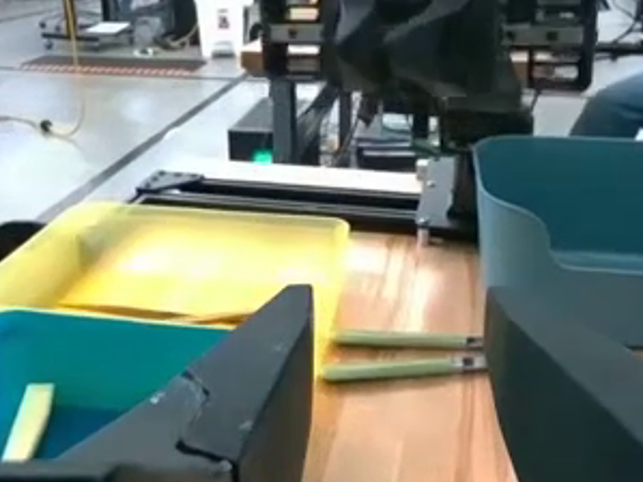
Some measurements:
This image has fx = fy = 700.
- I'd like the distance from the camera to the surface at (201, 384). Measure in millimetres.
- 73 mm.
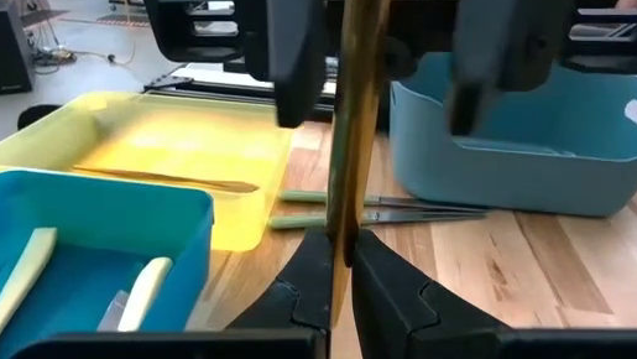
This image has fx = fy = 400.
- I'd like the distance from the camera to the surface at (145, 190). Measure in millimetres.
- 307 mm.
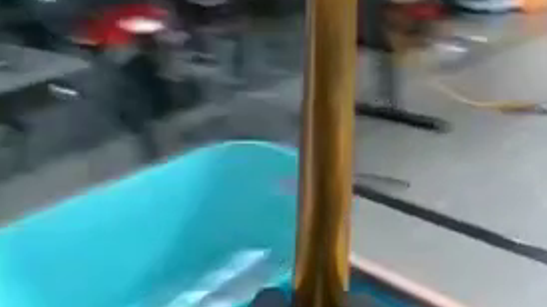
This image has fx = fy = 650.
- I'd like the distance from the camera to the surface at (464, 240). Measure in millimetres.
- 2238 mm.
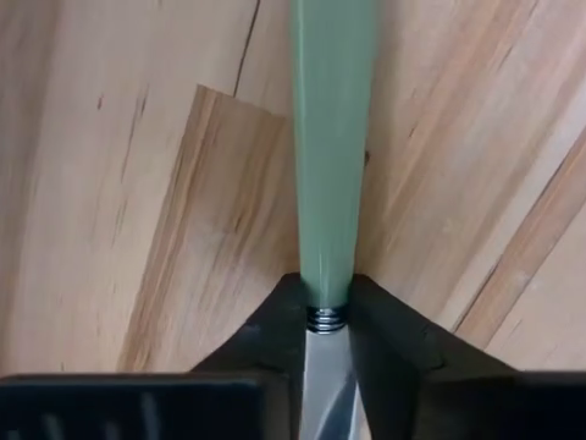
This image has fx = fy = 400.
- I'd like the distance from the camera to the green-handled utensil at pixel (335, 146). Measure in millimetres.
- 77 mm.
